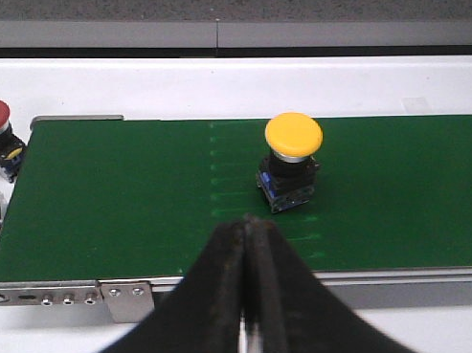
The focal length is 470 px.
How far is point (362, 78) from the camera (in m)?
0.563
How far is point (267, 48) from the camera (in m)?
0.583
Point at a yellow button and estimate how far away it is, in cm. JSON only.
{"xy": [294, 135], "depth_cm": 31.5}
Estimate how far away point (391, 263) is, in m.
0.334
